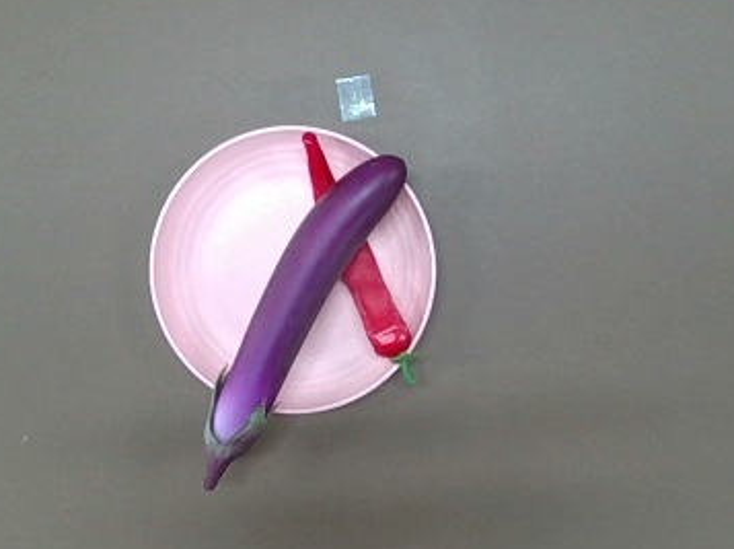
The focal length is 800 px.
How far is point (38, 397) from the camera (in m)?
0.589
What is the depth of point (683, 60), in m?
0.547
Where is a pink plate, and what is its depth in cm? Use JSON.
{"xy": [231, 214], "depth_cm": 56.6}
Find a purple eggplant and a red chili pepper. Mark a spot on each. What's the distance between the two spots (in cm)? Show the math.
Purple eggplant: at (340, 221), depth: about 51.5 cm
Red chili pepper: at (381, 317), depth: about 53.2 cm
Offset in the image plane: about 6.9 cm
Depth offset = 53.2 - 51.5 = 1.7 cm
Distance = sqrt(offset in the image plane^2 + depth offset^2) = sqrt(6.9^2 + 1.7^2) = 7.1 cm
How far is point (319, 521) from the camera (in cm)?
58.2
